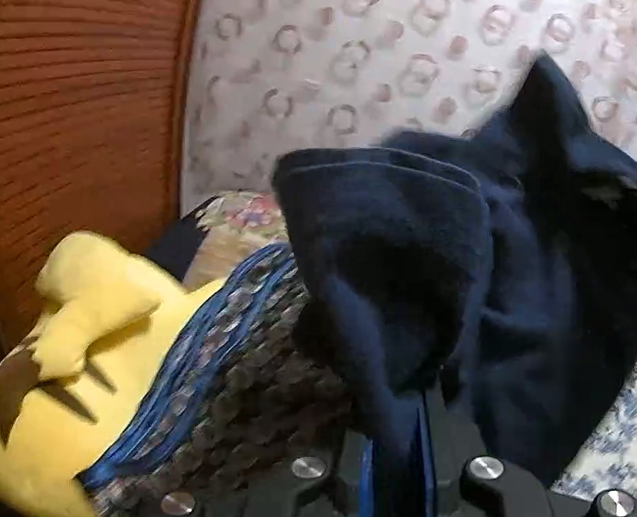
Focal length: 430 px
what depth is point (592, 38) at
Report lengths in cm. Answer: Somewhere near 155.7 cm.
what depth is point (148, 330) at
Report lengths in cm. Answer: Somewhere near 49.7 cm.
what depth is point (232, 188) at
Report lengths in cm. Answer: Somewhere near 213.9 cm.
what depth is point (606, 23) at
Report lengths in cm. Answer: Somewhere near 150.6 cm.
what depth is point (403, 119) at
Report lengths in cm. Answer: Somewhere near 190.1 cm.
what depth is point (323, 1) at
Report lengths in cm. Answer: Somewhere near 172.1 cm.
